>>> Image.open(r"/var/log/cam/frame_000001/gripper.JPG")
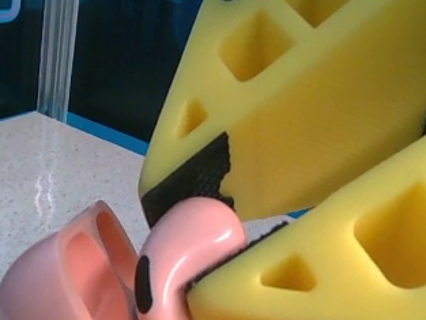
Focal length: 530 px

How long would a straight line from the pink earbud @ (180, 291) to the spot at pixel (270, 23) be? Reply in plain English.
Looks like 4 cm.
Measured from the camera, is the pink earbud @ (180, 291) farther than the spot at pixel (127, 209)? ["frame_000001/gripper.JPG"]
No.
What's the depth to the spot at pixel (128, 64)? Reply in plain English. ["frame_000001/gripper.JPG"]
The spot at pixel (128, 64) sits about 85 cm away.
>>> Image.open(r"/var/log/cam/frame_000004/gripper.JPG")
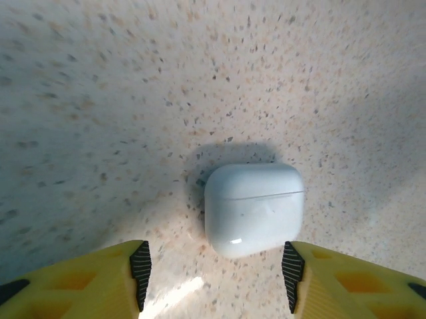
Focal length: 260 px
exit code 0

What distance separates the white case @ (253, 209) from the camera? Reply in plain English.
Estimated at 12 cm.
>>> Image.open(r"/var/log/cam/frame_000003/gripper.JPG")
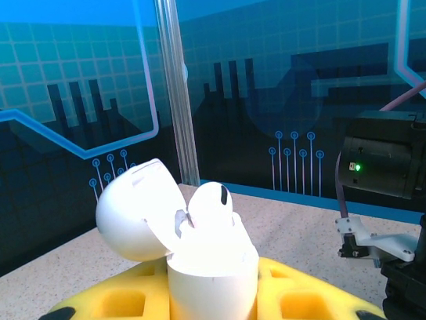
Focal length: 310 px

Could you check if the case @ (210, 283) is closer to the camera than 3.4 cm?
No.
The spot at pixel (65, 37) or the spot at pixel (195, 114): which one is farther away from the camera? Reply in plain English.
I think the spot at pixel (195, 114).
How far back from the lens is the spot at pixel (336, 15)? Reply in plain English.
I'd estimate 55 cm.
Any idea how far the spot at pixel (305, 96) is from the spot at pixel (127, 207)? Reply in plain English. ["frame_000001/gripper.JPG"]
Around 58 cm.
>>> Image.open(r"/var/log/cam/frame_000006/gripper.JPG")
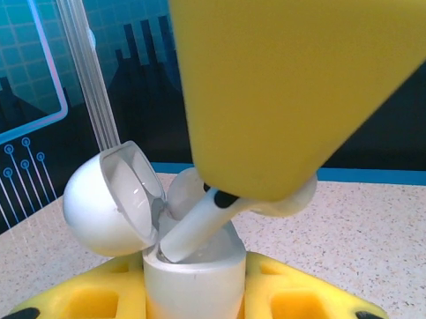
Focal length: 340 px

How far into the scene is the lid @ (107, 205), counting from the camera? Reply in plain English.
Around 6 cm.
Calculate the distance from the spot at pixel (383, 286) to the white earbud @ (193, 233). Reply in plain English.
34 cm
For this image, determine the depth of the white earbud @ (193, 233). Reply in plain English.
It's roughly 6 cm from the lens.
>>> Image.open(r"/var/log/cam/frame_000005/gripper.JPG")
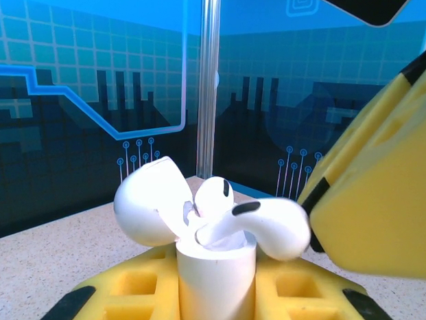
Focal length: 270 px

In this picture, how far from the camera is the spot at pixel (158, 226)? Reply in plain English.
Maybe 7 cm.
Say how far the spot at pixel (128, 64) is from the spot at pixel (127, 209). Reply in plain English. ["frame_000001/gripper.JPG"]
Somewhere around 30 cm.
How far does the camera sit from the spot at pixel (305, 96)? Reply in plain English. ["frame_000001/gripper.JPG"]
It's about 8 cm away.
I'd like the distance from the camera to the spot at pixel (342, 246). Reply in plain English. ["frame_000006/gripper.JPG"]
Roughly 41 cm from the viewpoint.
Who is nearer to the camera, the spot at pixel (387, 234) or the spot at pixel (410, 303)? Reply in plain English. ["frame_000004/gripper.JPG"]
Going with the spot at pixel (410, 303).
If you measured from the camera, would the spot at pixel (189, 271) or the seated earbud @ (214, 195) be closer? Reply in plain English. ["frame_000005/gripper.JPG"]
Closer: the spot at pixel (189, 271)
